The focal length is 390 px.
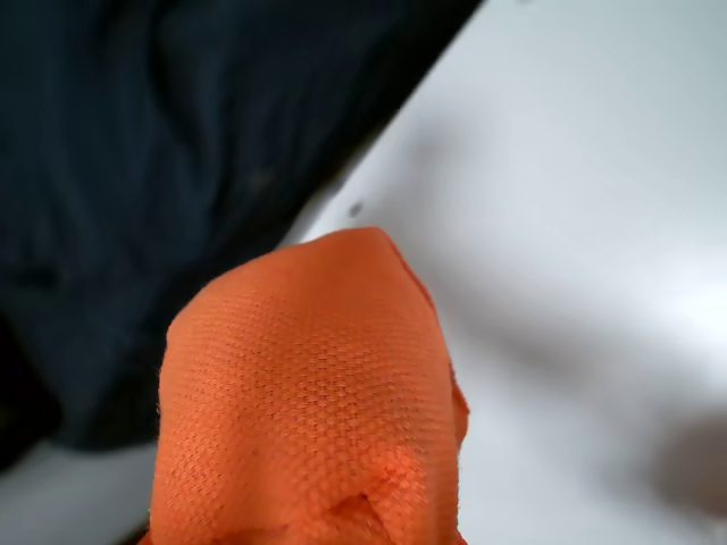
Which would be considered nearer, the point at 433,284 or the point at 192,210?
the point at 433,284

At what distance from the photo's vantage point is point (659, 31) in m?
0.210

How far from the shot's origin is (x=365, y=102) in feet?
1.159

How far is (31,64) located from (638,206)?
0.533 meters

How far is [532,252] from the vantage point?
0.254 m

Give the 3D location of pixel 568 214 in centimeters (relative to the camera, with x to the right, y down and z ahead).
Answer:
(12.7, -3.9, 24.2)

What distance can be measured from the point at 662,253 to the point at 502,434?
153mm

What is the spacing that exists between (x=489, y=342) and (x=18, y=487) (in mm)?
763

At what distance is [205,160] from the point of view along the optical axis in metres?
0.369

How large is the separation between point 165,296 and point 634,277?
50.8cm

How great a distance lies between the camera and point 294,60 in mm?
325

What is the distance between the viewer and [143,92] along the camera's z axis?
0.353 m

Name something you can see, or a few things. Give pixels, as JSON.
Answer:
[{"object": "bag", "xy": [306, 409]}]

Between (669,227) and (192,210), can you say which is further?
(192,210)

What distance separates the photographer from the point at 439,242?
0.281 meters

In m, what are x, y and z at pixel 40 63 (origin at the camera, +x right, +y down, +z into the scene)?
(-0.310, -0.208, 0.373)

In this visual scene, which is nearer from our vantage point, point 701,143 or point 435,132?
point 701,143

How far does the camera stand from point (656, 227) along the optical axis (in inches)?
8.78
